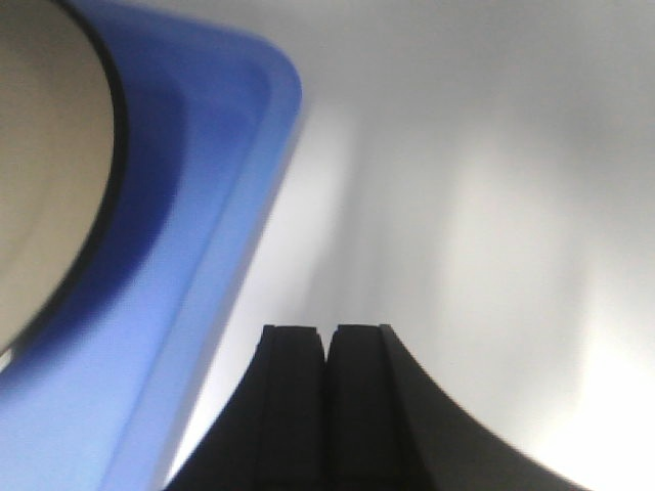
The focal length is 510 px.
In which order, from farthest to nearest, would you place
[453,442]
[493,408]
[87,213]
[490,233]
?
[490,233], [493,408], [87,213], [453,442]

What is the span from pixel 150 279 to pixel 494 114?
19.0 centimetres

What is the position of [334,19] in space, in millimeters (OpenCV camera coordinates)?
(4, -122, 294)

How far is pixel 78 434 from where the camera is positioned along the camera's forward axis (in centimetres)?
19.9

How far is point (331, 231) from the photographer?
0.789 feet

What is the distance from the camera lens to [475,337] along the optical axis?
221 millimetres

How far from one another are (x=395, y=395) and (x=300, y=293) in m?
0.145

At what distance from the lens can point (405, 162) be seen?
25.6 cm

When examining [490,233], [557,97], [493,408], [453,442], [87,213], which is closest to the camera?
[453,442]

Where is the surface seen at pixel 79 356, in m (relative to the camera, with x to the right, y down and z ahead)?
(-0.102, 0.052, 0.212)

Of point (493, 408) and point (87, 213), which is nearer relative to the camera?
point (87, 213)

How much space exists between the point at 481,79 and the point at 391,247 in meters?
0.112

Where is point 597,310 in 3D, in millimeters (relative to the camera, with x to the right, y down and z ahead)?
(119, 36, 227)

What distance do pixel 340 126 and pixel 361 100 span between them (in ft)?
0.066

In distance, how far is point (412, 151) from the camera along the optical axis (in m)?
0.258

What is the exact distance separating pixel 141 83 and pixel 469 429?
0.809ft

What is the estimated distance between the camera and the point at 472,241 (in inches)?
9.39

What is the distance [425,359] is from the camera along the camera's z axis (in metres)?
0.217

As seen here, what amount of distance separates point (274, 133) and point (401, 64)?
0.325ft

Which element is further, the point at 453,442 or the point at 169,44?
the point at 169,44

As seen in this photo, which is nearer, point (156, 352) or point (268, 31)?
point (156, 352)

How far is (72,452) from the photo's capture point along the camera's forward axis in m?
0.196

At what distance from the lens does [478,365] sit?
21.7 cm
